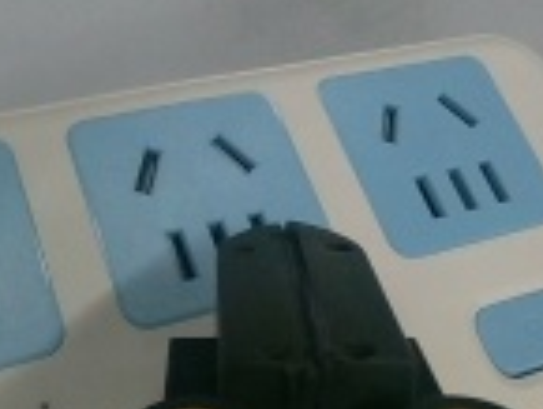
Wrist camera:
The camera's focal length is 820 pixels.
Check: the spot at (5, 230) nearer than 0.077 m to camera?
No.
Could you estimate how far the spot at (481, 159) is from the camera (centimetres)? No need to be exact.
14 cm.
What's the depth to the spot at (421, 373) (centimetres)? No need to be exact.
8 cm.
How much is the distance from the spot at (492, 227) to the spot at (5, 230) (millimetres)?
75 mm.
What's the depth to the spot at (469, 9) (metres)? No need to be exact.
0.20 m.
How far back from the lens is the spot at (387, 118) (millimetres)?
137 mm.
